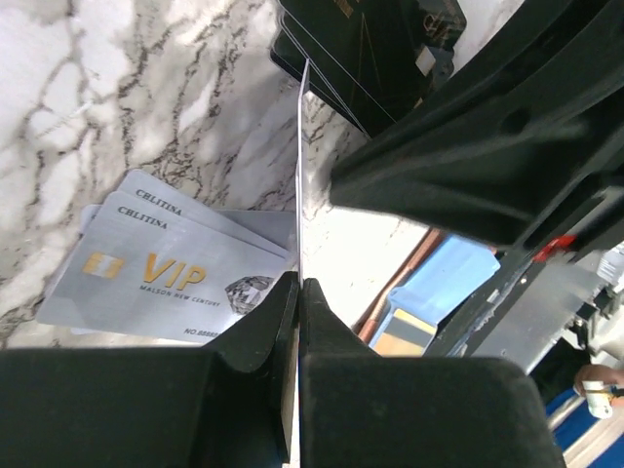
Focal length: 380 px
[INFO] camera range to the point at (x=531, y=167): 13.3 cm
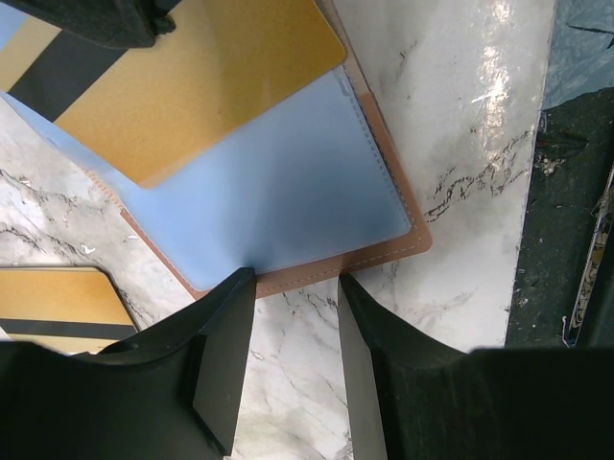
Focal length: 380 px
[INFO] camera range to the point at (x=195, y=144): 11.7 cm
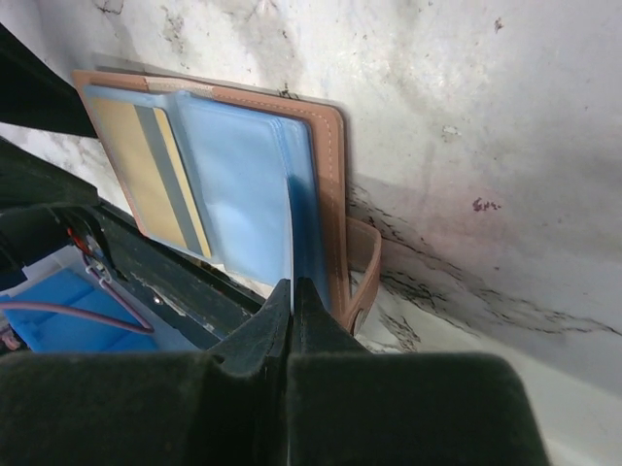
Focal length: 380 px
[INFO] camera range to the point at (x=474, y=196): 10.4 cm
